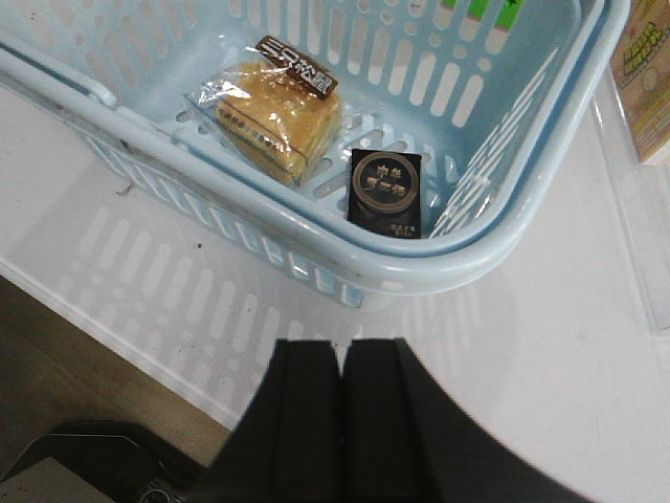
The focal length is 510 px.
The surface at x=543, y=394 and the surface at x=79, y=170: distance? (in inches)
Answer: 15.3 in
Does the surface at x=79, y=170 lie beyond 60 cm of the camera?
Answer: no
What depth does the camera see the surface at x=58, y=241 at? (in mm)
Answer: 389 mm
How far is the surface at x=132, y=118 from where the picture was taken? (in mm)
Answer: 227 mm
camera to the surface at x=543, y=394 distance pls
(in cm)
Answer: 36.2 cm
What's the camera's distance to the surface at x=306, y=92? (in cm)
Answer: 38.4 cm
